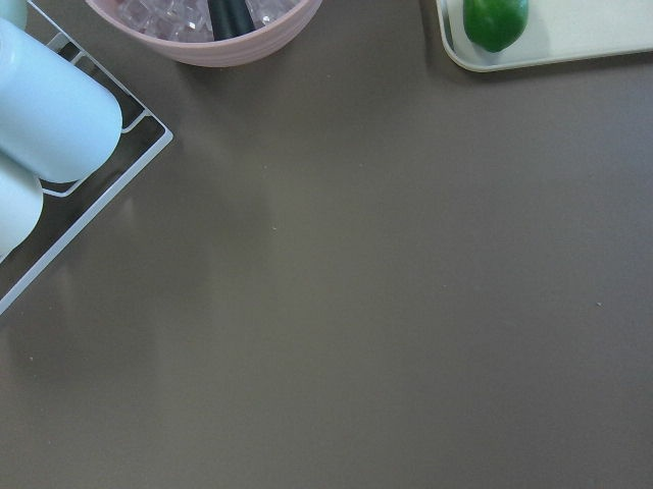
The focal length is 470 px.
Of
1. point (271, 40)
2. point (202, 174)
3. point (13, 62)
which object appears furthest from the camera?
point (202, 174)

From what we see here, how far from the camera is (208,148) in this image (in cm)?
39.6

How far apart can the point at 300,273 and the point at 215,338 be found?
0.086 meters

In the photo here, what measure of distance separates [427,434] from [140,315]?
0.247 m

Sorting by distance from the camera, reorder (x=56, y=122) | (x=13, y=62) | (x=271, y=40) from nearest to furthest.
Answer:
(x=13, y=62)
(x=56, y=122)
(x=271, y=40)

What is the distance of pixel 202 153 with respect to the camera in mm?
396

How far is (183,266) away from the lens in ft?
1.270

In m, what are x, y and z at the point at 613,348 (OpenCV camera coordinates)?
(0.226, 0.080, 0.373)

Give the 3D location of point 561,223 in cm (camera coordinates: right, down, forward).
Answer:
(19.0, -1.9, 38.5)

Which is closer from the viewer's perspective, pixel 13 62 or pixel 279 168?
pixel 13 62

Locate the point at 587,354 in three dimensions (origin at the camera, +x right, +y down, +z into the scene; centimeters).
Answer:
(20.5, 8.4, 37.3)

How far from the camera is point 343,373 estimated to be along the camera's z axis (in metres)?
0.377

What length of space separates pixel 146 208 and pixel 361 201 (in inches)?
7.00

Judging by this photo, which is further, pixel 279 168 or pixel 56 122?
pixel 279 168

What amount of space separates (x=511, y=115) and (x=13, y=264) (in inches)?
16.89

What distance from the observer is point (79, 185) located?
0.392m

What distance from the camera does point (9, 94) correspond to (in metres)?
0.245

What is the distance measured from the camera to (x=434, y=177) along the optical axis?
0.390 metres

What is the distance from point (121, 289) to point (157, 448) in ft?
0.425

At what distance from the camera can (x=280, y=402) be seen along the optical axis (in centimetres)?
37.6

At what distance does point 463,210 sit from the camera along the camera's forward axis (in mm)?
387

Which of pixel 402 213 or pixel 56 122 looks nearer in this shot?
pixel 56 122

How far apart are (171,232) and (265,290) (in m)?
0.091
